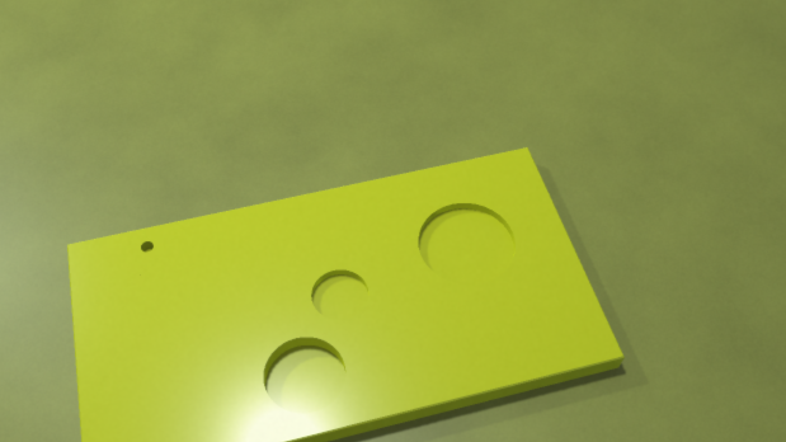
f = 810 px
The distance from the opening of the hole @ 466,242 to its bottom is 0.4 cm.
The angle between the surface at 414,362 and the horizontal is 0 deg.
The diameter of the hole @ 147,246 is 0.5 cm.
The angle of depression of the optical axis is 56 deg.
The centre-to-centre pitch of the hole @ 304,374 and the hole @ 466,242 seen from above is 7.9 cm.
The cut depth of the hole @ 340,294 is 0.3 cm.
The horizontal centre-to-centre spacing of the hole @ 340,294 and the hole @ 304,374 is 3.3 cm.
